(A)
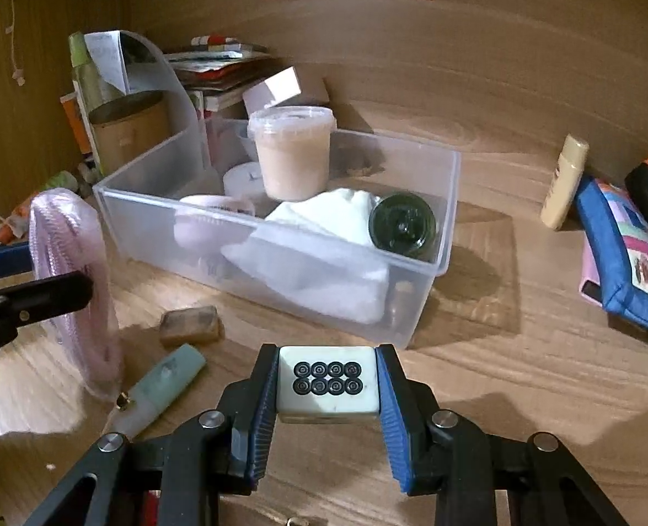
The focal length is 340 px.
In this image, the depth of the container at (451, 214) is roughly 7.5 inches.
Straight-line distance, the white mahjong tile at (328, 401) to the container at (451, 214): 5.4 inches.
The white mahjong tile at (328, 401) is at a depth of 4.0 inches.
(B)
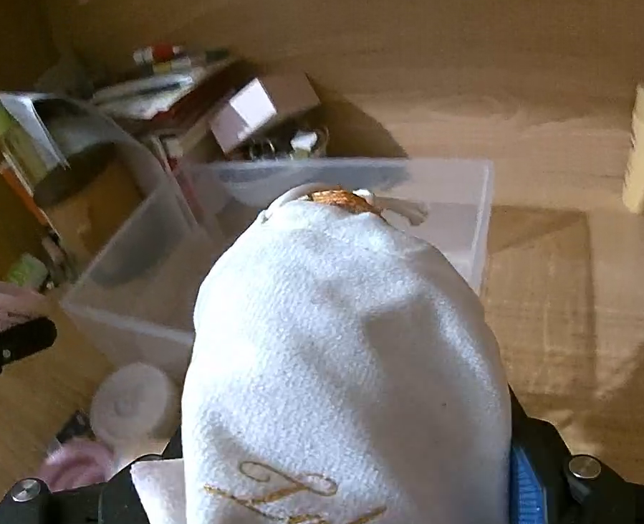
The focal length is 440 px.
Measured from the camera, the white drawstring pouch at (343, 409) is 2.7 inches away.
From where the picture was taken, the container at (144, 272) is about 13.0 inches away.
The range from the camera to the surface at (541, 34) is 10.7 inches.
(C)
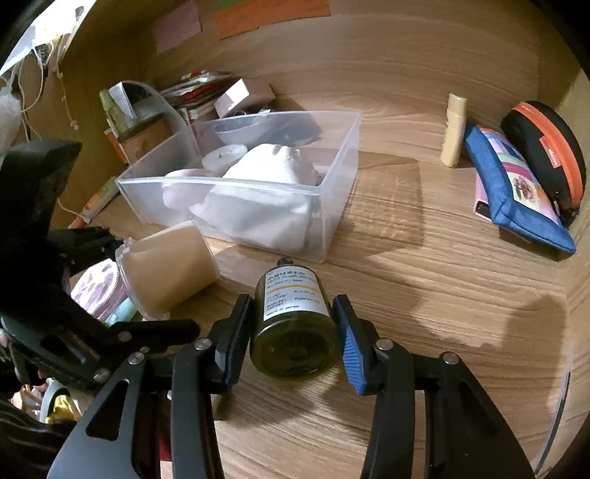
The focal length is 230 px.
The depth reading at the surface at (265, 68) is 11.5 inches.
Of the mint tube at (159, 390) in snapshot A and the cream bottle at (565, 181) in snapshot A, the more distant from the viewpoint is the cream bottle.
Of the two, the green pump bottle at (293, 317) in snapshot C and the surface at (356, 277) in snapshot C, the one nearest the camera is the green pump bottle at (293, 317) in snapshot C.
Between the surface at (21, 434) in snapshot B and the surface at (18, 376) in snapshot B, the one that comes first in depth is the surface at (21, 434) in snapshot B.
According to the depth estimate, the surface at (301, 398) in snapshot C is 4.5 inches from the camera.
